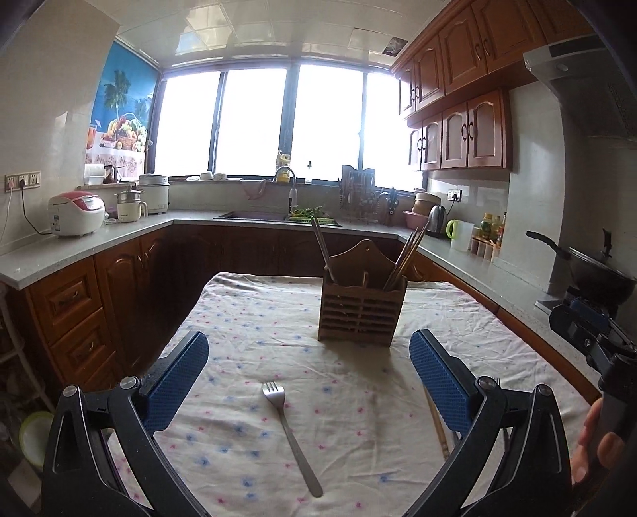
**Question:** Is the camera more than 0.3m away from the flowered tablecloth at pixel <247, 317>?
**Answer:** Yes.

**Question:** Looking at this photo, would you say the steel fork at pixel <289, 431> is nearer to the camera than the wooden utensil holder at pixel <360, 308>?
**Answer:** Yes.

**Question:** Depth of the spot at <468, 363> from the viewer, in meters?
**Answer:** Around 0.363m.

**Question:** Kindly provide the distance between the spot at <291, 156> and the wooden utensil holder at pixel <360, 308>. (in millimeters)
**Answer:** I get 1866mm.

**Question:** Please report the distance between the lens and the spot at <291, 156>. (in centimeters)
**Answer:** Depth: 198.7cm.

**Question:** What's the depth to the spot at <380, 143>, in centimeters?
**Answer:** 198.4cm, roughly.

